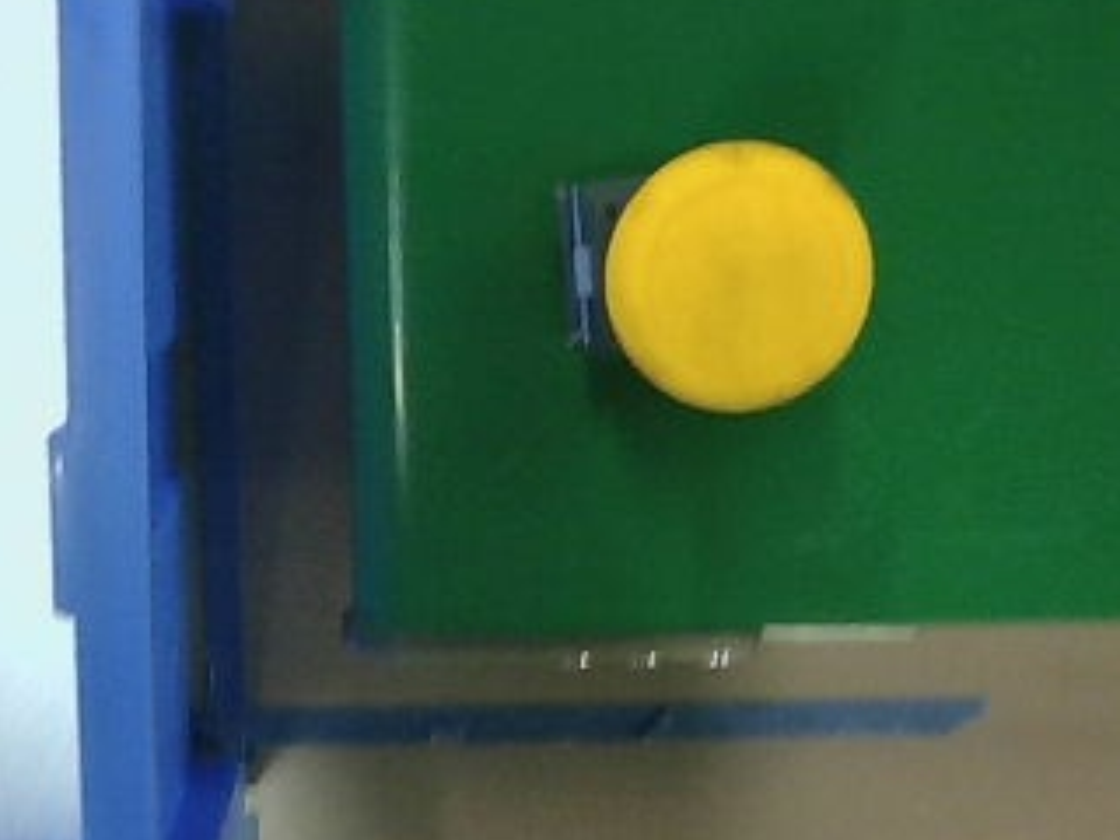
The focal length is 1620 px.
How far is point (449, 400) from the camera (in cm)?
30.9
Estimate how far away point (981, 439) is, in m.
0.305
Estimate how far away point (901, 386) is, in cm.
30.3
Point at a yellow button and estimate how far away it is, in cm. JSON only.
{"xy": [736, 253], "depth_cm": 26.7}
